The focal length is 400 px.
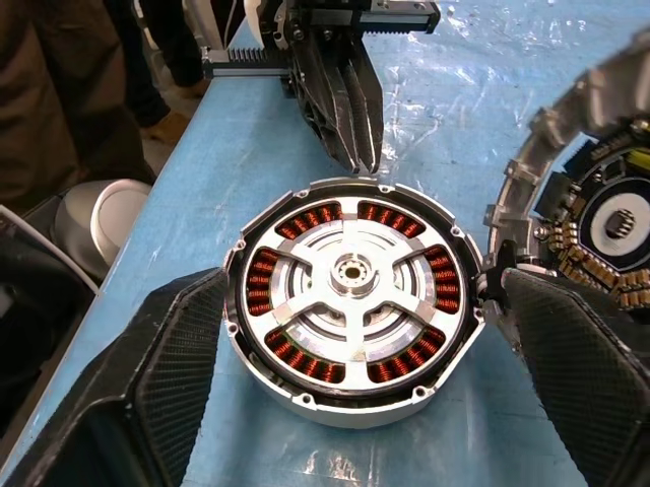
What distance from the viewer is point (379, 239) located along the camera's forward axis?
0.497 feet

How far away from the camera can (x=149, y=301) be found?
0.076 m

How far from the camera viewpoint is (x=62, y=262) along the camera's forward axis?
0.301m

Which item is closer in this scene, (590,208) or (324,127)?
(590,208)

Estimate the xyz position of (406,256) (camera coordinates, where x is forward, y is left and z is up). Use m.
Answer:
(0.147, -0.032, -0.005)

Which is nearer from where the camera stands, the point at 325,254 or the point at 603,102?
the point at 603,102

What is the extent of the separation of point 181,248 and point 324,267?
0.330 feet

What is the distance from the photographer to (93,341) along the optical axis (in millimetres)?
181

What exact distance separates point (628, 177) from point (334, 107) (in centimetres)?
10.9

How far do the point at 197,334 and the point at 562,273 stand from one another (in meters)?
0.100

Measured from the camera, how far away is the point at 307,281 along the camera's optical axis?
146 millimetres

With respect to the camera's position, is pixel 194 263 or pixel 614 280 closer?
pixel 614 280

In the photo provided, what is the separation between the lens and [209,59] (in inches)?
7.64

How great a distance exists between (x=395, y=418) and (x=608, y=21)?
0.386 meters

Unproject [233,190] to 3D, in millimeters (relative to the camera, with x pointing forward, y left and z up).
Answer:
(235, 51, 31)

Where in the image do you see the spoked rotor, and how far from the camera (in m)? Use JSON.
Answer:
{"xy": [349, 271], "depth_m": 0.143}

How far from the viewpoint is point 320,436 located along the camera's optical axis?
15.3cm

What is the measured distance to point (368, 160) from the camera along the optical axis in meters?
0.172
